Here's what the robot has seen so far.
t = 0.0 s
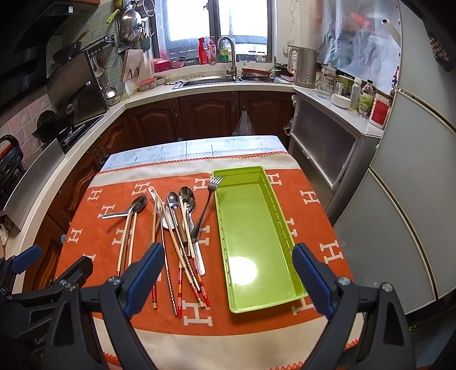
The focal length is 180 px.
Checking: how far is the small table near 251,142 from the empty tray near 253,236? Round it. The distance of the small table near 251,142 from the empty tray near 253,236 is about 36 centimetres.
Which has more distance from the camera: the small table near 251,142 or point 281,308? Of point 281,308 and the small table near 251,142, the one sitting further away is the small table near 251,142.
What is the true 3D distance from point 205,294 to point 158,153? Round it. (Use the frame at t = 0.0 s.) Going straight from point 205,294 to point 158,153 covers 48 centimetres.
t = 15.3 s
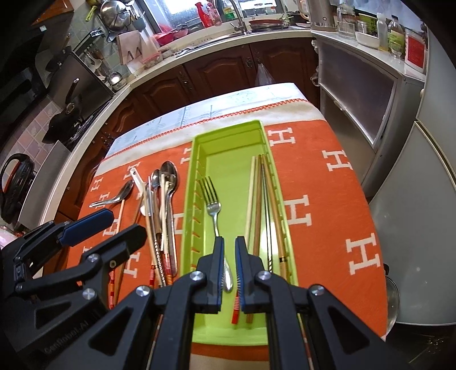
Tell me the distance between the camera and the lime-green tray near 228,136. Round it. The z-distance from the camera to the lime-green tray near 228,136 is 28 centimetres.
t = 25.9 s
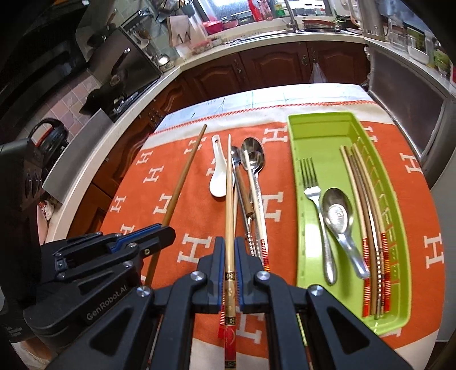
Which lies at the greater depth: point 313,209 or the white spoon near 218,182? Looking at point 313,209 and the white spoon near 218,182, the one further back is the white spoon near 218,182.
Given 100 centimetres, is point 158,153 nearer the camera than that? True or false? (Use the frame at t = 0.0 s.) True
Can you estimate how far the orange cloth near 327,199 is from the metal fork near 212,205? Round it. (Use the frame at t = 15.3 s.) The distance of the metal fork near 212,205 from the orange cloth near 327,199 is about 16 centimetres.
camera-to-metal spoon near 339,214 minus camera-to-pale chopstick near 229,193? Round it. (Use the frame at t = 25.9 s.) Relative to the pale chopstick near 229,193, the metal spoon near 339,214 is further back by 3 centimetres.
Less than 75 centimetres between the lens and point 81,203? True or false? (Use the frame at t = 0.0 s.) True
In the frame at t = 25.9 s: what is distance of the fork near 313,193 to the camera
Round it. As far as I can tell, the fork near 313,193 is 21 centimetres from the camera.
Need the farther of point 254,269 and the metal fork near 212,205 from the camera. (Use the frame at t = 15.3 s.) As for point 254,269 and the metal fork near 212,205, the farther away is the metal fork near 212,205.
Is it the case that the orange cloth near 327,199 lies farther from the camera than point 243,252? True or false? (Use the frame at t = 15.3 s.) True
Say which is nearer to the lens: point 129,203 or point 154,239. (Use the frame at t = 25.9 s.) In the depth comparison of point 129,203 and point 154,239, the closer one is point 154,239.
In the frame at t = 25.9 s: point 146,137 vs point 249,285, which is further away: Comparing point 146,137 with point 249,285, the object at greater depth is point 146,137.
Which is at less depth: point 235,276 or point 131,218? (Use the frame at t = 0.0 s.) Between point 235,276 and point 131,218, the one closer to the camera is point 235,276.
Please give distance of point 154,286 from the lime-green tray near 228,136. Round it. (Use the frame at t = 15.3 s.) The actual distance between point 154,286 and the lime-green tray near 228,136 is close to 27 centimetres.
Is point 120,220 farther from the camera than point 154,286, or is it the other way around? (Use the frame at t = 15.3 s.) Between point 120,220 and point 154,286, the object deeper in the scene is point 120,220.
